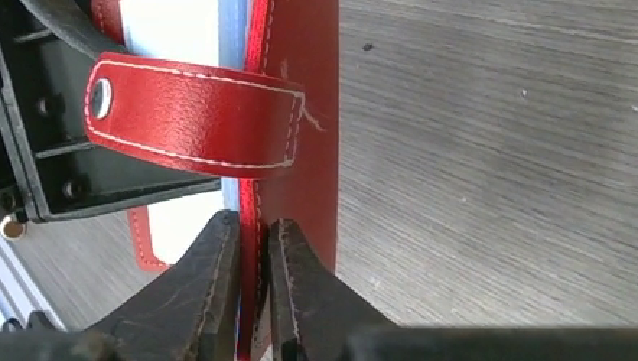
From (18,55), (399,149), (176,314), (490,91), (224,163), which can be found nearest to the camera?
(176,314)

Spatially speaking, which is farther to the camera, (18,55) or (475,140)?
(475,140)

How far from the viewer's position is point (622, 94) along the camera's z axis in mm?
243

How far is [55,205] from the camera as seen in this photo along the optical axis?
0.664 feet

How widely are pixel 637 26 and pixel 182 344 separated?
0.230 m

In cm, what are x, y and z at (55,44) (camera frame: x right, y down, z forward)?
(-8.8, -4.5, 19.9)

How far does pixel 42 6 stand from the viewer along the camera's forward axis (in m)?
0.187

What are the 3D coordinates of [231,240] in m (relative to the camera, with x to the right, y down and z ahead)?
(-0.017, 0.012, 0.121)

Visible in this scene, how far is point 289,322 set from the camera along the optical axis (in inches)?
3.30

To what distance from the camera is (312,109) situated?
15.1 cm

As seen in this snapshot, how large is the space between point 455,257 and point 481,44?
9.6 cm

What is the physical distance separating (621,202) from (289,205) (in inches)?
6.04

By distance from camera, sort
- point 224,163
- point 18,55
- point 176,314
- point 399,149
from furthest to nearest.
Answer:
1. point 399,149
2. point 18,55
3. point 224,163
4. point 176,314

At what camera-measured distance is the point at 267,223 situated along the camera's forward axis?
0.430 feet

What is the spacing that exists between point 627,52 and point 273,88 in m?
0.177

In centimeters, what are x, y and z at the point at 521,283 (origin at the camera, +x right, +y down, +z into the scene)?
(8.2, 4.2, 26.4)

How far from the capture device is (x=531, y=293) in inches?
10.25

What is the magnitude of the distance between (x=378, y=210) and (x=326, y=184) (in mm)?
156

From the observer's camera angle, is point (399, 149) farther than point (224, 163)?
Yes

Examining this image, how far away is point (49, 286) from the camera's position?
58.4 centimetres

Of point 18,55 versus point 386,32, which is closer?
point 18,55

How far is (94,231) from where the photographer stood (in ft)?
1.732
